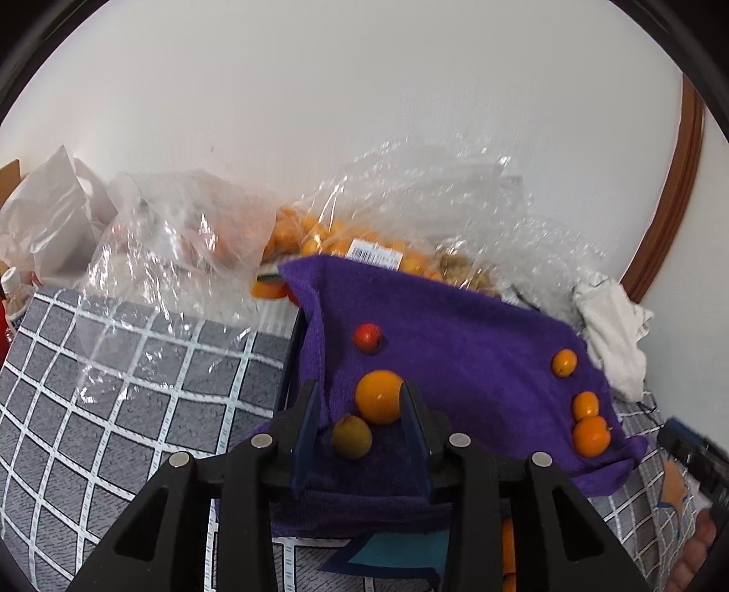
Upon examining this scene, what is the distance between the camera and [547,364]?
0.272 metres

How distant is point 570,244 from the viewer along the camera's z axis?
32.7 centimetres

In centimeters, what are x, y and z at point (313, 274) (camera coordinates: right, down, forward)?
(-3.8, -3.4, 22.5)

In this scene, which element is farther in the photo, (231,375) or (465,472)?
(231,375)

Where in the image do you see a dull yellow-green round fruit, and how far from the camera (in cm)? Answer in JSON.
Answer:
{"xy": [351, 436], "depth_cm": 14.5}

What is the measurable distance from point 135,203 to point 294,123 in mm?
215

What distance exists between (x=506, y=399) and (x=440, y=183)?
0.852 ft

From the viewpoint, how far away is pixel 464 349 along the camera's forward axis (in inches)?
9.98

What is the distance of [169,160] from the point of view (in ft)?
0.956

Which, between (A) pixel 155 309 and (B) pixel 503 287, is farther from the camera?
(B) pixel 503 287

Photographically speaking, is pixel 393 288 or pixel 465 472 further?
pixel 393 288

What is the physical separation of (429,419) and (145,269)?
0.235 m

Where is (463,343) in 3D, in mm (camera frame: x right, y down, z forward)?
(101, 26, 261)

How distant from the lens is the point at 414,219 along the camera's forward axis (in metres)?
0.326

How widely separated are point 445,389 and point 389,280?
0.111 m

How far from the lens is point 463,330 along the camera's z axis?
0.900 feet

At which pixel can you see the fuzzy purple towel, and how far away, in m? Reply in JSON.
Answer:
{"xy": [455, 347], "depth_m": 0.253}

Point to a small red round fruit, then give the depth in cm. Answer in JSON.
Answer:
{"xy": [367, 338], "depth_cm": 20.8}

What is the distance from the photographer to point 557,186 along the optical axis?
1.106ft

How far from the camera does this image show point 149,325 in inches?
6.78
